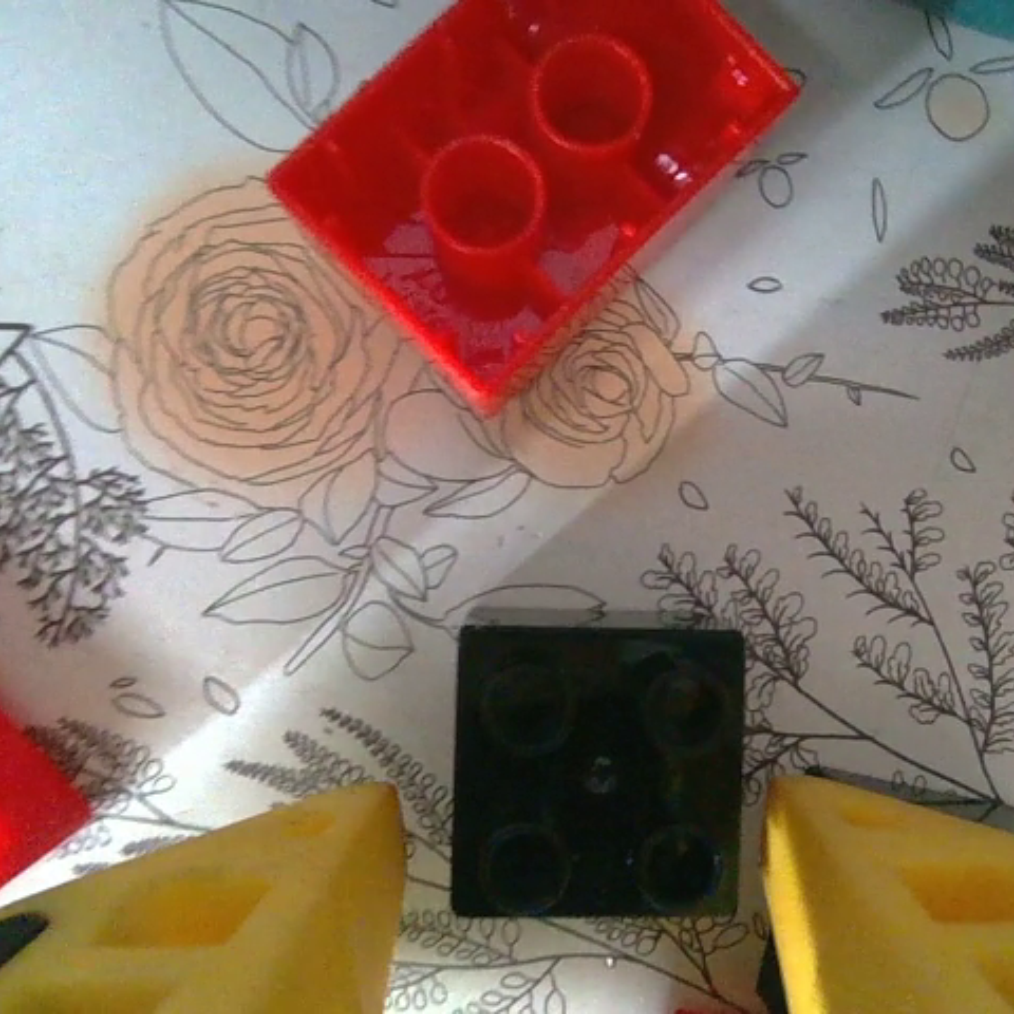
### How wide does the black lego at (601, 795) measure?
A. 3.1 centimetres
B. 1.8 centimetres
A

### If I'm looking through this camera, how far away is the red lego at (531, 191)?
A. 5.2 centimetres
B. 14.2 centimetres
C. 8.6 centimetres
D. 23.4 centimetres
C

